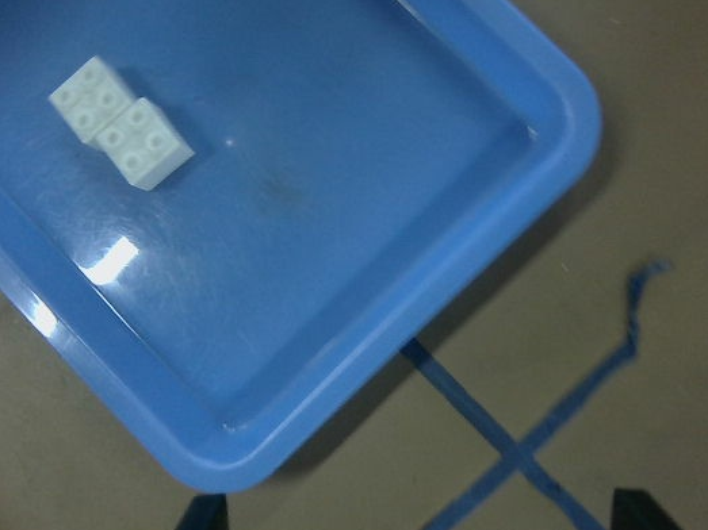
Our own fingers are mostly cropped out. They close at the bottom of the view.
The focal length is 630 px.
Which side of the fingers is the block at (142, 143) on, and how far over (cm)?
Just about 12.6 cm left.
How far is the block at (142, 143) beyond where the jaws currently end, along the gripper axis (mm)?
Around 165 mm forward.
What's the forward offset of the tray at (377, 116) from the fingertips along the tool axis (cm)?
17.1 cm or so.
